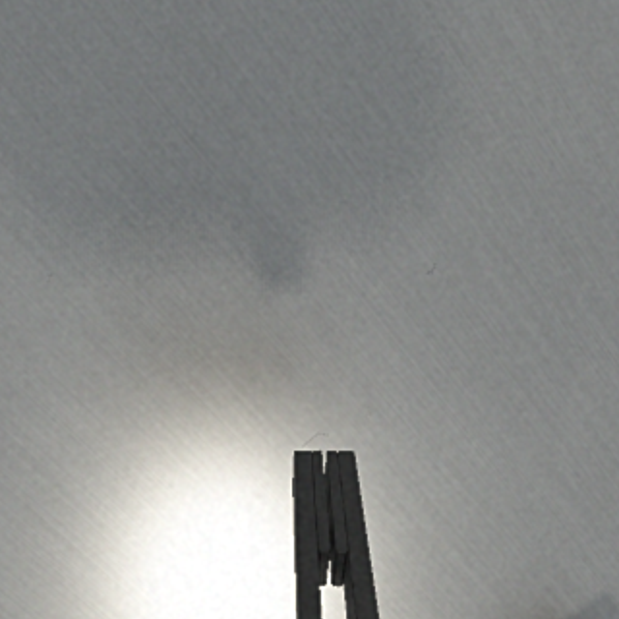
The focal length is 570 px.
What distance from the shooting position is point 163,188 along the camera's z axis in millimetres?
141

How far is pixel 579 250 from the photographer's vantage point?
165mm

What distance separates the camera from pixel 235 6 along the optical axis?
0.453 ft

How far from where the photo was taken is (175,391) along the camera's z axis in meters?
0.15

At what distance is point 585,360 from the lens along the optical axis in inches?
6.74

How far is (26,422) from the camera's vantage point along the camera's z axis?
0.469 ft

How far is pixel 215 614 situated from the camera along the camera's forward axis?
0.16 meters

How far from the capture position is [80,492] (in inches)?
5.85

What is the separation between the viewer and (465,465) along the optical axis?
0.17 metres
